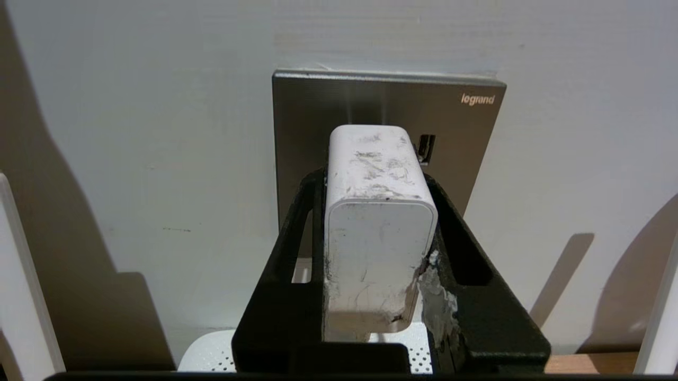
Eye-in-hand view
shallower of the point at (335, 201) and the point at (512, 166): point at (335, 201)
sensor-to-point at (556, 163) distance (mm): 158
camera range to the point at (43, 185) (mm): 141
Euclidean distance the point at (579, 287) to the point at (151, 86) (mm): 252
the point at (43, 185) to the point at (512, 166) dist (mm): 202
